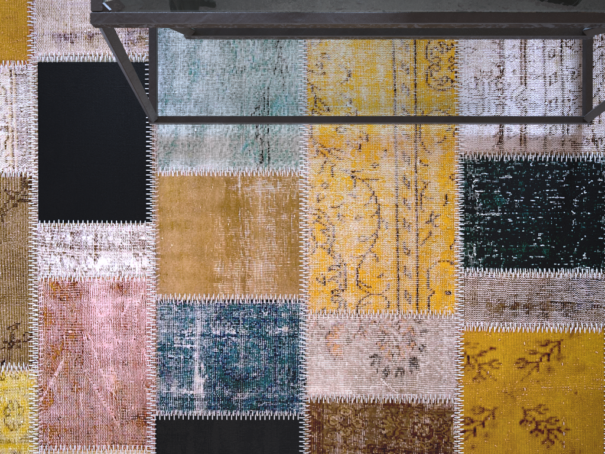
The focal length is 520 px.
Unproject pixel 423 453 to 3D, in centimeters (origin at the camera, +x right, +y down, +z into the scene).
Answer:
(24, 44, 102)

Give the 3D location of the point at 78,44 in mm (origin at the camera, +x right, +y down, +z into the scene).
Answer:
(-435, -362, 1017)

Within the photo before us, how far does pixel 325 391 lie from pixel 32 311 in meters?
0.59

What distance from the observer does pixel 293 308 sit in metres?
1.02

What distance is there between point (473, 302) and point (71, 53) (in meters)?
0.92

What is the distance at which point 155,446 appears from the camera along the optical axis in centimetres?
102

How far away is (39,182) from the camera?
1.02 metres

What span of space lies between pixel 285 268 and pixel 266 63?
0.40 metres

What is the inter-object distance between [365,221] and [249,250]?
23 centimetres

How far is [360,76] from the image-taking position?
1017 mm

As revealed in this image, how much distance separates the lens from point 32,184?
3.34 feet

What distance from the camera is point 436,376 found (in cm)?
102

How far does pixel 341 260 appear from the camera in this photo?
3.34ft

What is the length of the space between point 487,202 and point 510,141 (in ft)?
0.41

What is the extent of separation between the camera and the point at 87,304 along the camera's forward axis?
102cm

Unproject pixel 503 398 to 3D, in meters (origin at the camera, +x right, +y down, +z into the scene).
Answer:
(0.39, 0.33, 1.02)

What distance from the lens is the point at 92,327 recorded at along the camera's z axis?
3.35ft

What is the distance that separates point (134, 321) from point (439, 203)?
637 mm
